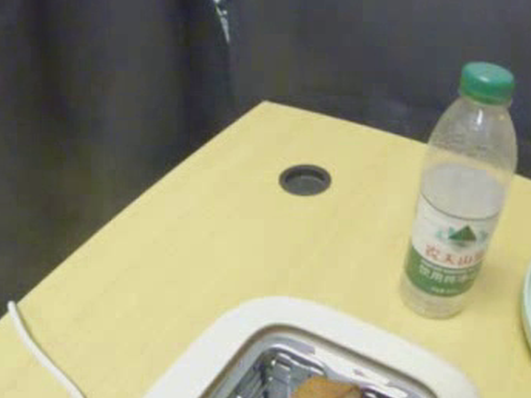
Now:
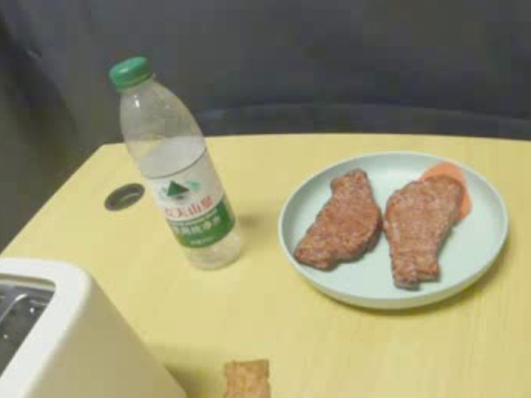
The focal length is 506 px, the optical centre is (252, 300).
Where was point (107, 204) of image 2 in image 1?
[281, 182]
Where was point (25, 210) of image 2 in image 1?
[161, 151]
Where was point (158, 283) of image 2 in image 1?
[364, 312]
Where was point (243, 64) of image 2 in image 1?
hidden
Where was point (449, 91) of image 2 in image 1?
out of view
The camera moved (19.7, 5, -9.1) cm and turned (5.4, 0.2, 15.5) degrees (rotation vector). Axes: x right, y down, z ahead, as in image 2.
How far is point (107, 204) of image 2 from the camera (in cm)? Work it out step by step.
Same point in image 1: (281, 182)
Lens distortion: too large to triangulate
Depth by eye: about 66.6 cm
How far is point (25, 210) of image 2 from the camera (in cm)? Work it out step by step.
Same point in image 1: (161, 151)
Lens distortion: too large to triangulate
Depth by eye: about 84.3 cm
